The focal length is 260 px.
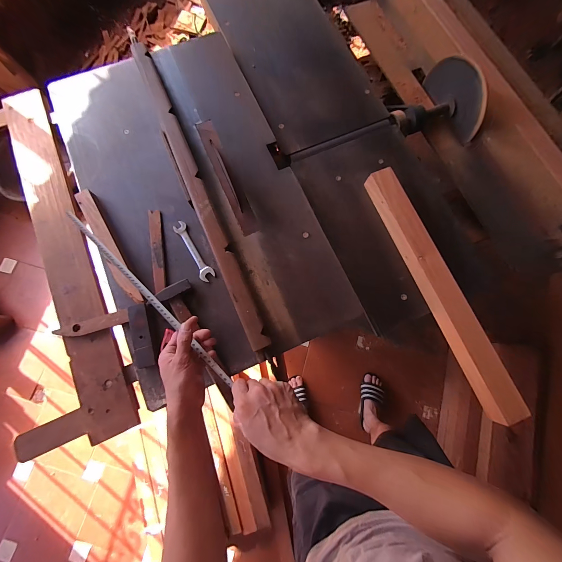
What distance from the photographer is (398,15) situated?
33.28 inches

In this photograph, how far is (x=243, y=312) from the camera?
0.541 m

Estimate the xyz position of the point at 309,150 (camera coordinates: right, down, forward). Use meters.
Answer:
(0.077, -0.349, 0.709)

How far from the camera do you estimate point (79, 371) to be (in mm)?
538

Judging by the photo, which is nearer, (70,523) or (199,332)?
(199,332)

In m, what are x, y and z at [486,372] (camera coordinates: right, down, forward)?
(0.422, 0.188, 0.545)

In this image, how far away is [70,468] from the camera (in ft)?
3.796

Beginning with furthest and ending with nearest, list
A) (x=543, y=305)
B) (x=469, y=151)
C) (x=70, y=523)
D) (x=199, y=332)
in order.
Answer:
(x=543, y=305) > (x=70, y=523) > (x=469, y=151) > (x=199, y=332)

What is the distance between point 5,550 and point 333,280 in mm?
1779

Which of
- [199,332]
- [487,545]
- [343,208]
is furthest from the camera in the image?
[343,208]

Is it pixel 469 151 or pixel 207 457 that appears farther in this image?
pixel 469 151

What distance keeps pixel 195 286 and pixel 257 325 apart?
165 millimetres

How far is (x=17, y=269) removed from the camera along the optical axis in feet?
4.434

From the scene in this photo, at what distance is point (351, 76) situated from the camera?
0.752 meters

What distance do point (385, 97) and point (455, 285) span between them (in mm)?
738

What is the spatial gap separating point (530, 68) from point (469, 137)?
5.396 ft

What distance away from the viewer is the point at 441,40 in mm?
799

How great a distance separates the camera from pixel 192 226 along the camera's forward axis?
0.623m

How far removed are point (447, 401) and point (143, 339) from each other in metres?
1.340

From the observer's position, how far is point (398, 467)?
30.5 centimetres

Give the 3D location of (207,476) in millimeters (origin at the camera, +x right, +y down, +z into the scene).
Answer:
(-102, 273, 370)

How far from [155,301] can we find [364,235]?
516 millimetres

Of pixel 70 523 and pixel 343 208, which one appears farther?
pixel 70 523
